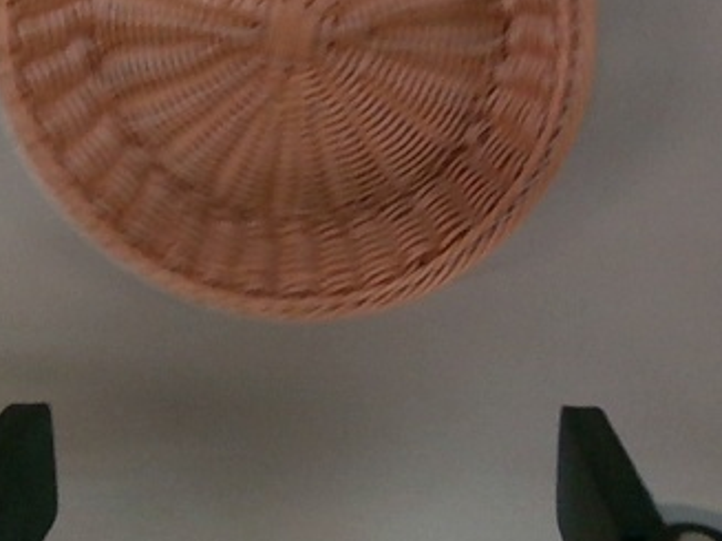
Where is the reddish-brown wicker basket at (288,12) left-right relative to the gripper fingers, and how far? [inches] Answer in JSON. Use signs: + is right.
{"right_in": -1.3}
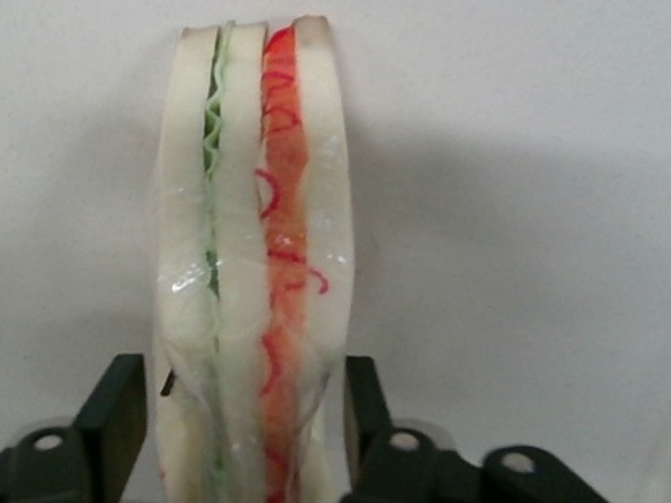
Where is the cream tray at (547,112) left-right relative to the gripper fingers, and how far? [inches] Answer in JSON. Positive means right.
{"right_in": 3.9}
